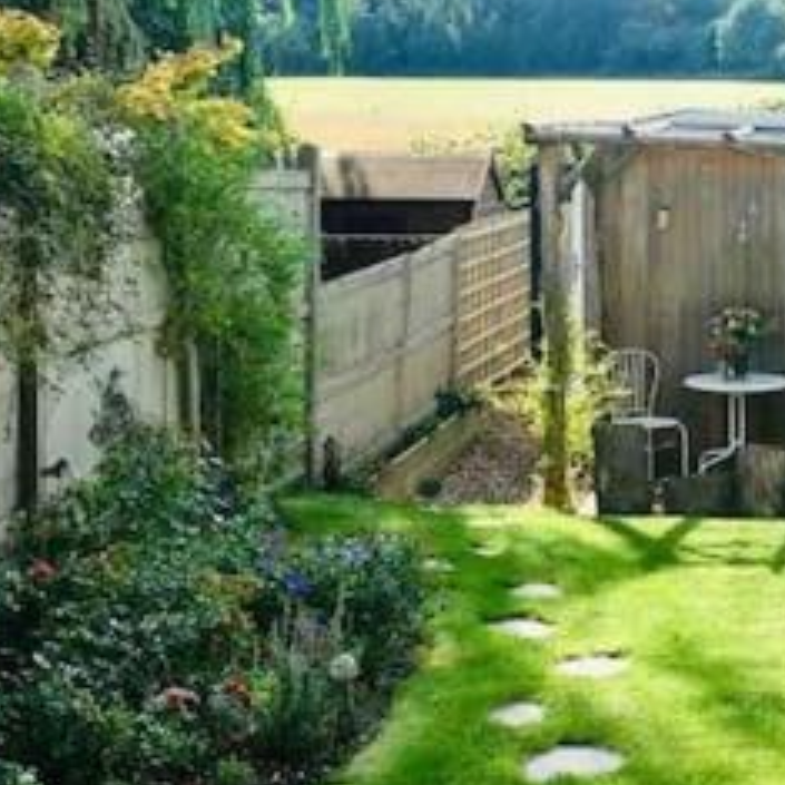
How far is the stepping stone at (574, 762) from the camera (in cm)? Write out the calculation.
Edge pixels: (523, 767), (624, 759)
True span ≈ 25.6 cm
Apparent span = √((624 − 523)² + (767 − 759)²) = 101 px
Focal length ≈ 1760 px
Distance = focal length × true span / apparent span = 1760 × 25.6 / 101 = 446.1 cm
